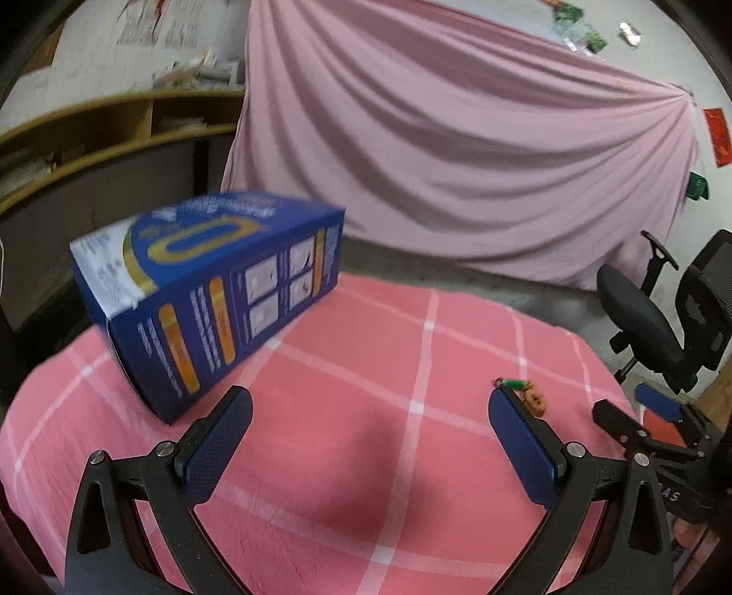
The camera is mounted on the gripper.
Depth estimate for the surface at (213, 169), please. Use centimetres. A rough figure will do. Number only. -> 101
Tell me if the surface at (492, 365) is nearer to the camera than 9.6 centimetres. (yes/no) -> no
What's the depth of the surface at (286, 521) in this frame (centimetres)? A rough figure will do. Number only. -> 9
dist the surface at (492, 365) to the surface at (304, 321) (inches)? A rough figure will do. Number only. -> 6
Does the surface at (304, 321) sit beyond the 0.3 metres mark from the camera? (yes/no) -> no
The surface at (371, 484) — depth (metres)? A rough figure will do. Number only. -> 0.12
